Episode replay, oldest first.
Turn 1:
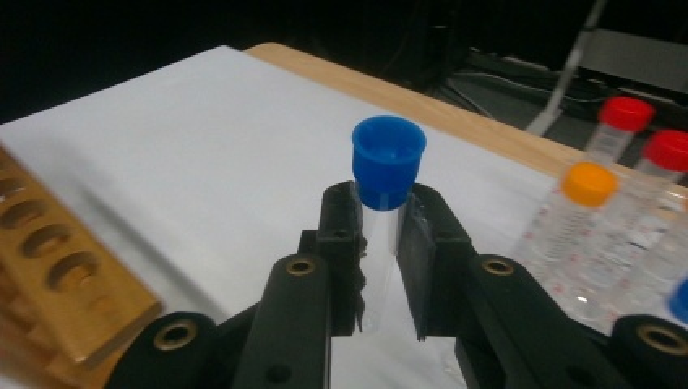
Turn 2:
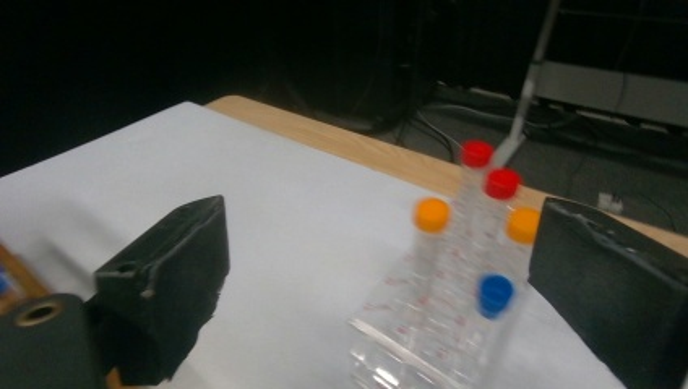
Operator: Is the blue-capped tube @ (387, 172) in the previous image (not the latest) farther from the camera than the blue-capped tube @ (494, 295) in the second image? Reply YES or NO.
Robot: NO.
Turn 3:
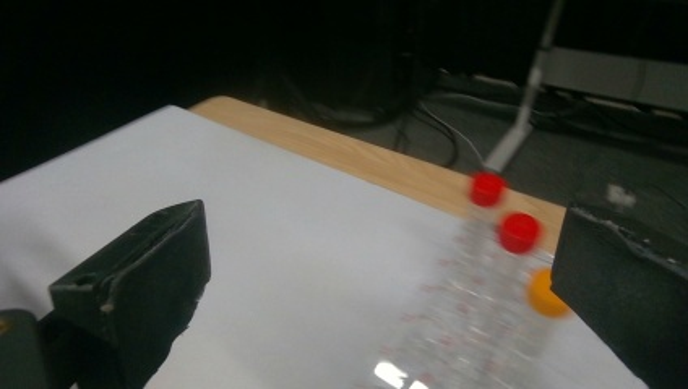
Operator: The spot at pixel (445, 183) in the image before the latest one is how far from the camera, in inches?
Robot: 18.0 inches.
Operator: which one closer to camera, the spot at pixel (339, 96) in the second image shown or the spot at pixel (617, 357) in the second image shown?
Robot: The spot at pixel (617, 357) in the second image shown.
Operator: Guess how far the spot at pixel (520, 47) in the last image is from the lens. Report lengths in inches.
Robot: 74.0 inches.
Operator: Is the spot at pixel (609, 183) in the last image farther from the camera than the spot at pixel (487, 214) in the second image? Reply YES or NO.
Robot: YES.
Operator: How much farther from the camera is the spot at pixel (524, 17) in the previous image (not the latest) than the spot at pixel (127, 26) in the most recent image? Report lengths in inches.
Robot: 34.0 inches.
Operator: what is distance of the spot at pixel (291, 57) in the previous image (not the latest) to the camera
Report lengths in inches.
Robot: 64.5 inches.
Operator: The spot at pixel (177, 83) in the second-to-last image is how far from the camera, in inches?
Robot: 45.8 inches.
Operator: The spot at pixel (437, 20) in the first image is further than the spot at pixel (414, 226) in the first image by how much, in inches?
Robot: 58.9 inches.
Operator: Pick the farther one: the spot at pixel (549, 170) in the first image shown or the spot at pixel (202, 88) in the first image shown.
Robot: The spot at pixel (202, 88) in the first image shown.
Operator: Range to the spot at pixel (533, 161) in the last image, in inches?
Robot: 57.9 inches.
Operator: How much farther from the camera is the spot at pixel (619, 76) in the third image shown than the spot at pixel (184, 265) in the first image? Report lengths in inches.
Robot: 40.8 inches.
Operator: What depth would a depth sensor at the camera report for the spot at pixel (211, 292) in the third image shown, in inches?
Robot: 12.1 inches.
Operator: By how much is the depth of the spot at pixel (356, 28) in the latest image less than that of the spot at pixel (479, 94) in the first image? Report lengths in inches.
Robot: 13.8 inches.
